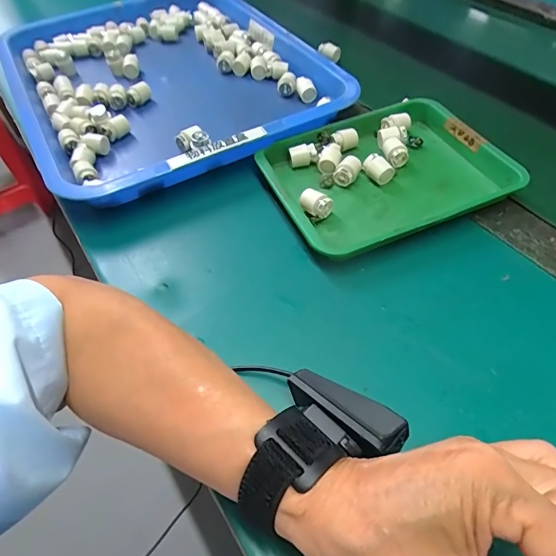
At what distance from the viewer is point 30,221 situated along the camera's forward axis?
150.4 centimetres

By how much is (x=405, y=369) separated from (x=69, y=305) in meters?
0.224

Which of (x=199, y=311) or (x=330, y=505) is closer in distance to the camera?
(x=330, y=505)

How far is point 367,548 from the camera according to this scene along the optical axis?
0.157 m

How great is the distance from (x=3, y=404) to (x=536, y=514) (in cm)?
22.5

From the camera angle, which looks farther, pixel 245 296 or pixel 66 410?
pixel 245 296

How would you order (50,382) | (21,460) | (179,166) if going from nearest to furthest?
(21,460) < (50,382) < (179,166)

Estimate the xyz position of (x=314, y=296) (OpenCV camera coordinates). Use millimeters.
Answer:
(29, 15, 327)

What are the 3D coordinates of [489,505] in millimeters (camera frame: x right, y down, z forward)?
(78, 85, 153)

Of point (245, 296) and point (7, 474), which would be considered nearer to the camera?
point (7, 474)

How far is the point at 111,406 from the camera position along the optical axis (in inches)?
8.79

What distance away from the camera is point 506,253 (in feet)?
1.153

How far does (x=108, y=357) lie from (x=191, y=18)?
0.590m

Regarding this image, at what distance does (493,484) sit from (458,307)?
0.181 metres

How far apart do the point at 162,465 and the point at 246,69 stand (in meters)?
0.539

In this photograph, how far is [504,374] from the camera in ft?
0.932

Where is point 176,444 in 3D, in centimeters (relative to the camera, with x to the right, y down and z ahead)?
(-5.1, 8.5, 20.9)

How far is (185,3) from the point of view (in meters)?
0.638

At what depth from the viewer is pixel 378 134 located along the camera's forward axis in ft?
1.433

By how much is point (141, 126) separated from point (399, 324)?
381 mm

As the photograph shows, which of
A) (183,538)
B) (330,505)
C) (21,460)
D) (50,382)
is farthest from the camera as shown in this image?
(183,538)

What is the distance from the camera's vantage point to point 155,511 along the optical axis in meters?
0.551

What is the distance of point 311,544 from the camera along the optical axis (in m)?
0.172
